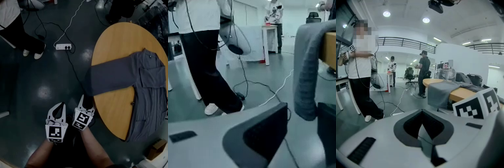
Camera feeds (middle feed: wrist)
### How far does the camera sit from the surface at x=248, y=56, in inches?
Approx. 87.5 in.

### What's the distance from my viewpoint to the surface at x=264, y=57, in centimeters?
Approx. 205.6 cm.

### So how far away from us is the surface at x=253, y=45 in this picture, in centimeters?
Approx. 200.2 cm.

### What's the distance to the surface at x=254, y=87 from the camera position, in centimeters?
Approx. 148.1 cm.

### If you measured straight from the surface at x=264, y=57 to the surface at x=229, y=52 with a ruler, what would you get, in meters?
Approx. 0.770 m.

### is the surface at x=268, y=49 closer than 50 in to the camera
No.

